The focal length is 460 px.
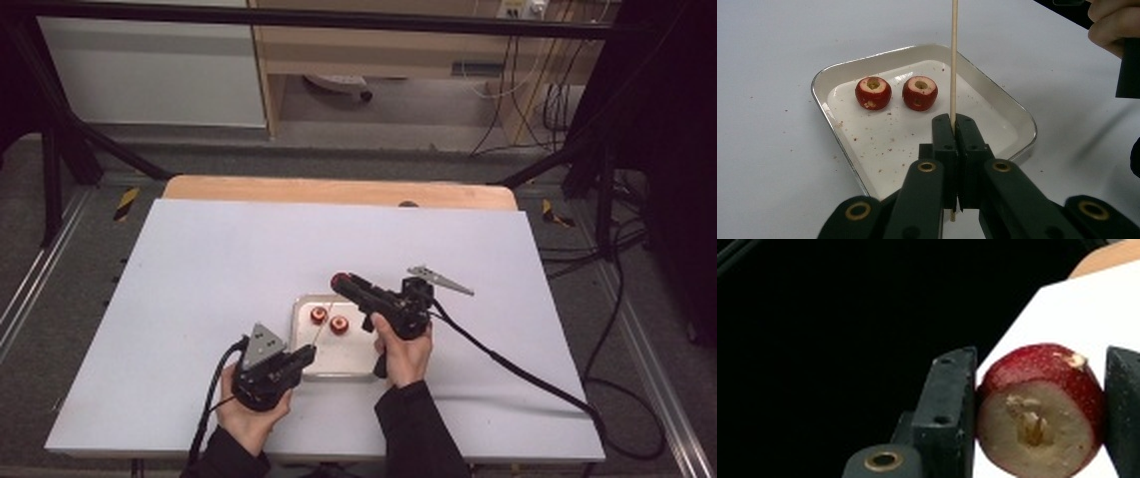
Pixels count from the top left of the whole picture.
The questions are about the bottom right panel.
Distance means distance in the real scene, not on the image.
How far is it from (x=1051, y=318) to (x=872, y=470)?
18.34 inches

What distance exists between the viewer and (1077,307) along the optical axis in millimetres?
476

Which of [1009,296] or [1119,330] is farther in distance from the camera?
[1009,296]

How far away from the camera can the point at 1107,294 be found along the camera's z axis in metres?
0.443

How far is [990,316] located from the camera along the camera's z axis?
5.066ft

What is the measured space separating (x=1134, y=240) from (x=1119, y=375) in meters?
0.513

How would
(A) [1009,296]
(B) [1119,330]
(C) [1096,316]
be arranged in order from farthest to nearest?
(A) [1009,296] → (C) [1096,316] → (B) [1119,330]

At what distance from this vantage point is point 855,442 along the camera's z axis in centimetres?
140.4

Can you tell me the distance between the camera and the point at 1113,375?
0.092 metres

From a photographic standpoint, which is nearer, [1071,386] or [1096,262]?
[1071,386]

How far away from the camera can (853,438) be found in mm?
1400

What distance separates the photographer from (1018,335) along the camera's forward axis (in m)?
0.545

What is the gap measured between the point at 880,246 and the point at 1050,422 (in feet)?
4.529

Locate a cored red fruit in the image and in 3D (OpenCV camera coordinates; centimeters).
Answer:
(1041, 415), at (2.2, 1.1, 8.6)

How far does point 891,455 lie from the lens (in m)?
0.073

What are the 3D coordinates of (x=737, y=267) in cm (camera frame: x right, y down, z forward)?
(-48.6, -23.6, 128.0)

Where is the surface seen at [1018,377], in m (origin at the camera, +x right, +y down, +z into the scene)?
(0.018, 0.004, 0.087)

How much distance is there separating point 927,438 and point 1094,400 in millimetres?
36
